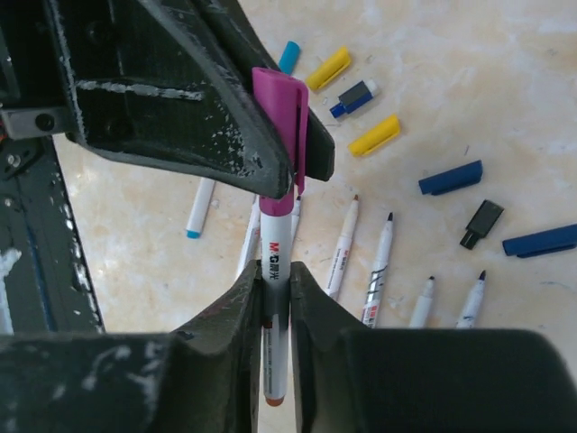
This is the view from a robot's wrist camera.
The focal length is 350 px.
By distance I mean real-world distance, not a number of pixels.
Query: I'd like to know the distance between the spot at pixel (14, 168) and the spot at pixel (261, 63).
Result: About 44.7 centimetres.
Query: Kindly provide the distance between the spot at pixel (321, 69) and the spot at pixel (408, 62).
Result: The distance is about 6.8 centimetres.
Query: Along the viewing direction, how far away is the spot at pixel (185, 160)?
Result: Maybe 11.4 centimetres.
